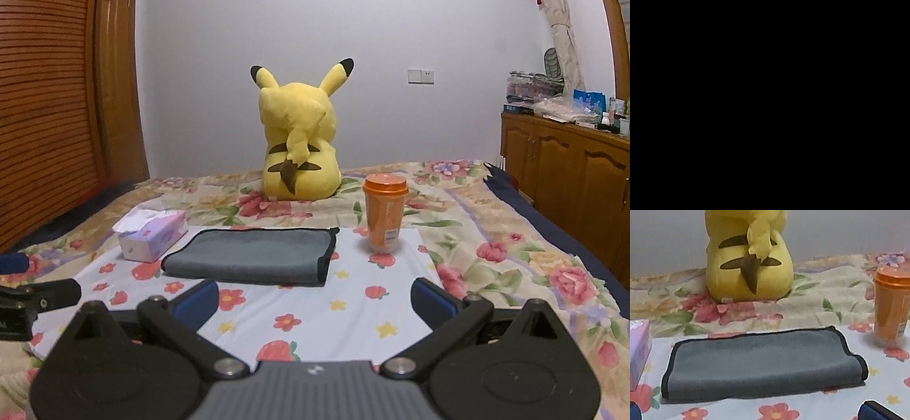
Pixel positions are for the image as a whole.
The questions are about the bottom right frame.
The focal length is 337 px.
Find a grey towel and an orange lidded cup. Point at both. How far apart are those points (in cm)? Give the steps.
Grey towel: at (763, 364), depth ≈ 52.0 cm
Orange lidded cup: at (894, 306), depth ≈ 54.8 cm
Offset in the image plane ≈ 24.9 cm
Depth offset = 54.8 − 52.0 = 2.8 cm
Distance = √(offset in the image plane² + depth offset²) = √(24.9² + 2.8²) = 25.1 cm
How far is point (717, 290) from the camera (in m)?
0.868
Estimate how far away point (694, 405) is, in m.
0.450
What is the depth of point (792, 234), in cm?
186.1
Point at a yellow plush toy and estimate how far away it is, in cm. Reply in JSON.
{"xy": [747, 231], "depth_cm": 82.2}
